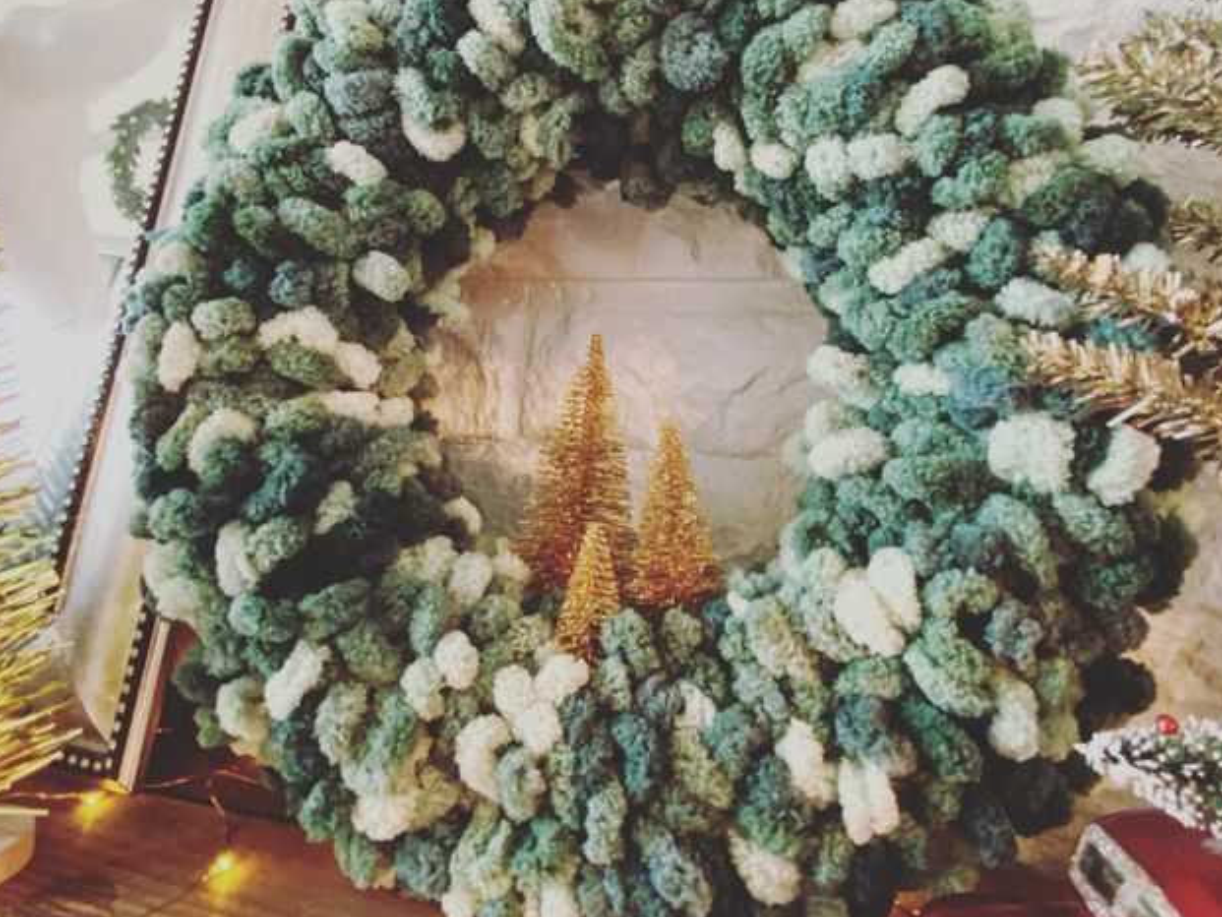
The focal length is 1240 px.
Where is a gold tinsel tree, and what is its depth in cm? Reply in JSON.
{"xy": [579, 481], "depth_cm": 51.4}
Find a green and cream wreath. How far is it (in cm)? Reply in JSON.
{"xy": [900, 443], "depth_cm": 44.6}
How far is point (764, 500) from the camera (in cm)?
57.5
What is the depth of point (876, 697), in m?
0.414
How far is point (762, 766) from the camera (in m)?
0.417
